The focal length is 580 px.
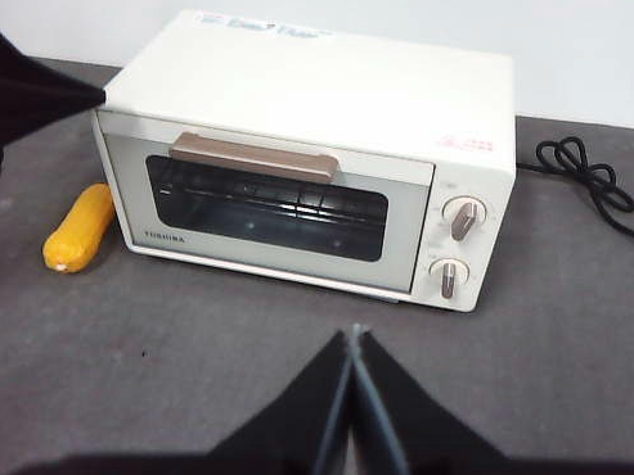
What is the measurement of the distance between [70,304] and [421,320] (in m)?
0.349

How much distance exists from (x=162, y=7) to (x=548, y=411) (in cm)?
73.2

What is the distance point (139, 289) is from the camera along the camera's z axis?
608 mm

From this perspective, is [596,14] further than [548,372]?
Yes

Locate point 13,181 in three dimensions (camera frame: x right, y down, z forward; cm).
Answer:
(-36.1, -6.7, 72.2)

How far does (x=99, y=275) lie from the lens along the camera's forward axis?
2.029 ft

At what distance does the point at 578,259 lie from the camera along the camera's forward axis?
66.4 centimetres

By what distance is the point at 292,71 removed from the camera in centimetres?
54.5

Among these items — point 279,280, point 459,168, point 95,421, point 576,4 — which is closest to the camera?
point 459,168

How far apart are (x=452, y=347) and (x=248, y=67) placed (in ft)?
1.096

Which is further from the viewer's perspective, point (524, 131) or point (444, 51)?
point (524, 131)

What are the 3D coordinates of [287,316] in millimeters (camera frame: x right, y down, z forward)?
(-30, 80, 590)

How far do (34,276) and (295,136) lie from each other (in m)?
0.329

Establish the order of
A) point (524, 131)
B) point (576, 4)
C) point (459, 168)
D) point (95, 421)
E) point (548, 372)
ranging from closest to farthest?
point (459, 168), point (95, 421), point (548, 372), point (576, 4), point (524, 131)

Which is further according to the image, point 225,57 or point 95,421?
point 225,57

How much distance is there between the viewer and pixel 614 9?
0.753 m

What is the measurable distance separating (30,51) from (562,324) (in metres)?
0.870

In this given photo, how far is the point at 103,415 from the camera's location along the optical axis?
0.507 metres

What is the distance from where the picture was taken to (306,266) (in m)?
0.578

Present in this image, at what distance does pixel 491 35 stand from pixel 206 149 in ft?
1.699

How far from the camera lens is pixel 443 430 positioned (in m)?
0.086

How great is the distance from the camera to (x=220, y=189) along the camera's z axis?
1.746 ft

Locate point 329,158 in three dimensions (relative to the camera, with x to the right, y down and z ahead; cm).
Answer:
(1.1, -6.5, 47.2)
